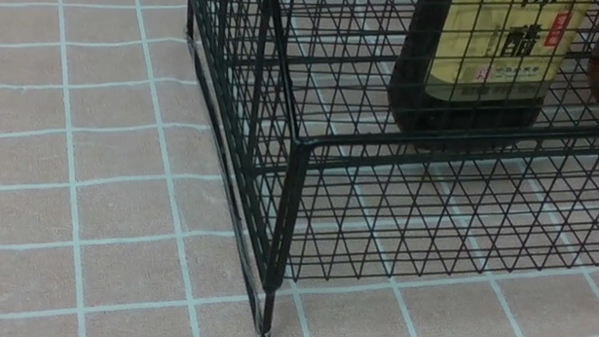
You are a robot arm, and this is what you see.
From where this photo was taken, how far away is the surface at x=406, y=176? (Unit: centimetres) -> 46.2
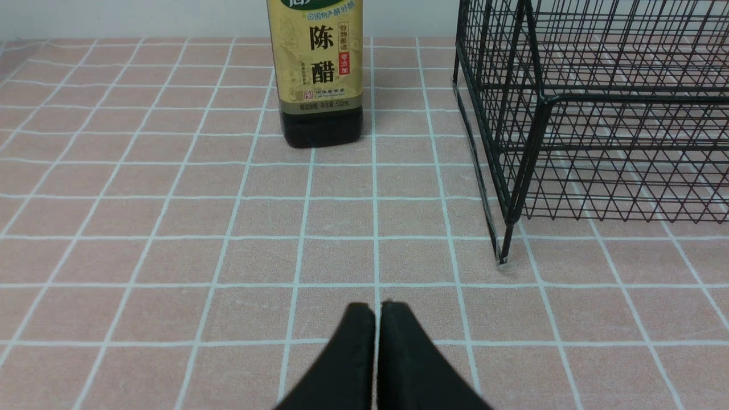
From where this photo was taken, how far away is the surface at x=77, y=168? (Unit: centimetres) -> 38.5
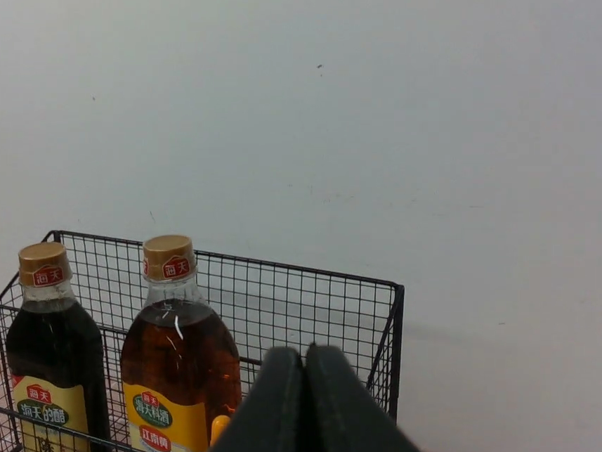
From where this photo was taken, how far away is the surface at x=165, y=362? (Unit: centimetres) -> 42.8
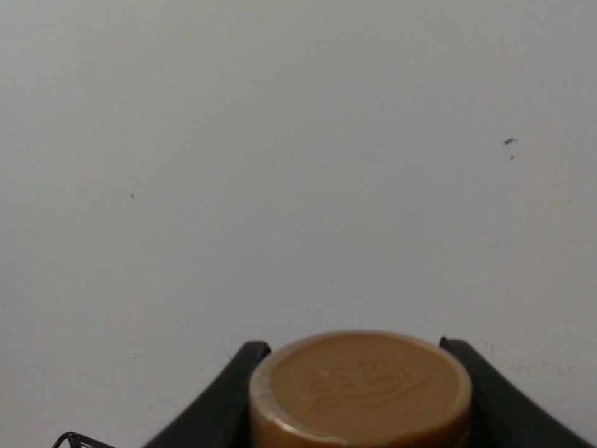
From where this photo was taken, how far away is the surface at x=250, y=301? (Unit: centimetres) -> 40.0
